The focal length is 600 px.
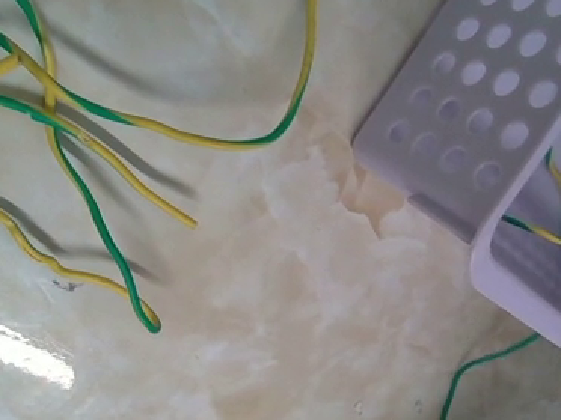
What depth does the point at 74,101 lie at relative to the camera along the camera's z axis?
0.167 metres

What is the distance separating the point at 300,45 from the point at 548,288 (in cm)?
24.1

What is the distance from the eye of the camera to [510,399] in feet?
1.324

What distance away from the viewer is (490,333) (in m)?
0.351

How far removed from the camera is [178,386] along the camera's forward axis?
24.4cm

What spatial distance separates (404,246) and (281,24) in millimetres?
124

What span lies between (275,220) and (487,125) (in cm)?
9.0

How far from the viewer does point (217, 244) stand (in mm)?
225

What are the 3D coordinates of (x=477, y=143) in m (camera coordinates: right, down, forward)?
(0.061, -0.020, 0.181)

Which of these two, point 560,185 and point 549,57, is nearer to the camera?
point 549,57

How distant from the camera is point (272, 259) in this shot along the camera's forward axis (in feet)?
0.793

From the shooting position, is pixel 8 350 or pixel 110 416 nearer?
pixel 8 350

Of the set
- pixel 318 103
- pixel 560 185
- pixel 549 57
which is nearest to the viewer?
pixel 549 57

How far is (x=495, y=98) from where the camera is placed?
0.182 metres

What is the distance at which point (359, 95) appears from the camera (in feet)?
0.753

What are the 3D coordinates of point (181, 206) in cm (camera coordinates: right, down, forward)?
(-3.4, -0.1, 21.2)

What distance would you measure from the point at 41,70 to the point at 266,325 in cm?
13.8

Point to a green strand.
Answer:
(453, 398)
